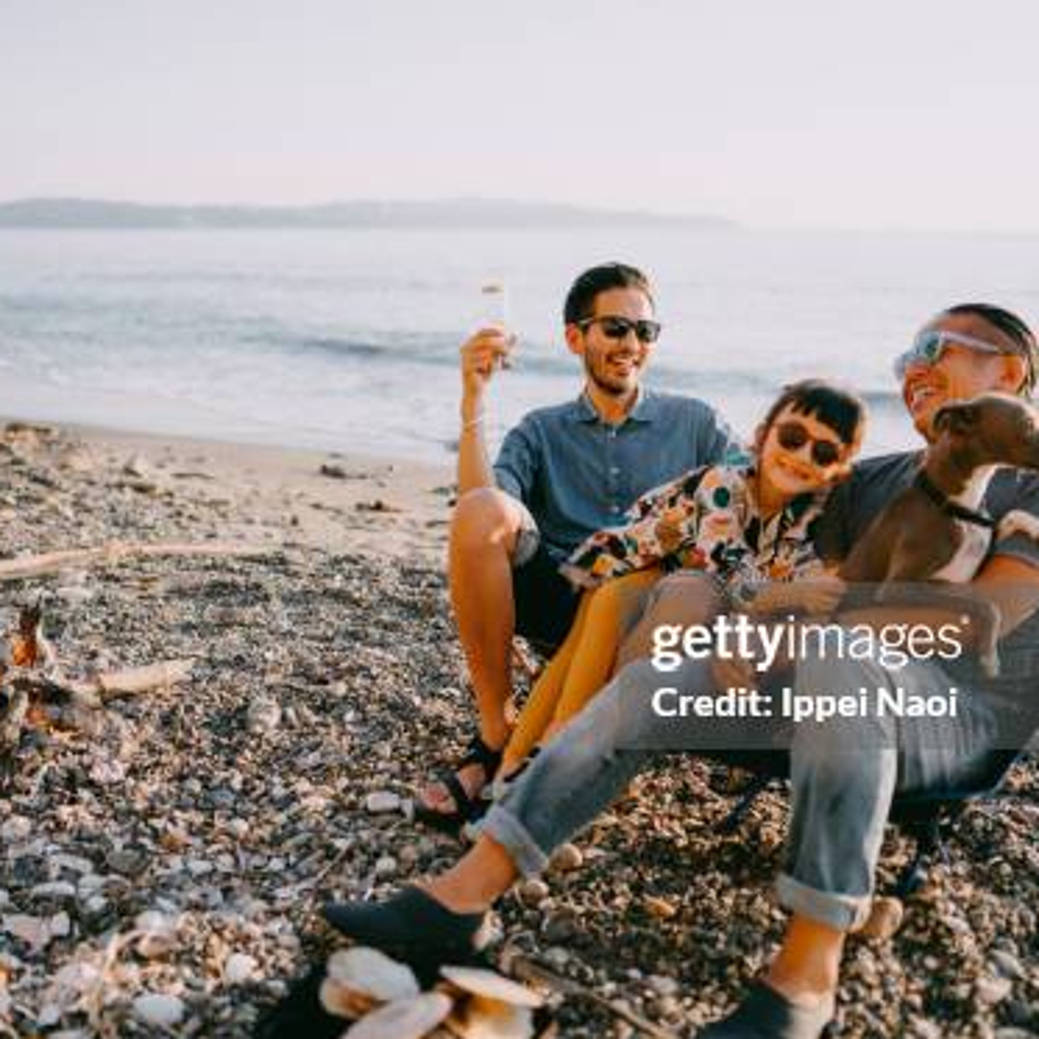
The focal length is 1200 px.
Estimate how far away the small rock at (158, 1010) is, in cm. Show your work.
Opposite edges: (132, 1007), (184, 1011)
Actual size: about 12.6 cm
Size in pixels = sqrt((184 - 132)^2 + (1011 - 1007)^2) = 52 px
Distance = focal length * actual size / size in pixels = 1200 * 12.6 / 52 = 290.8 cm
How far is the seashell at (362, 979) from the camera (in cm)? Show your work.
Opposite edges: (319, 988), (420, 988)
Actual size: about 23.3 cm
Size in pixels = 420 - 319 = 101 px
Distance = focal length * actual size / size in pixels = 1200 * 23.3 / 101 = 276.8 cm
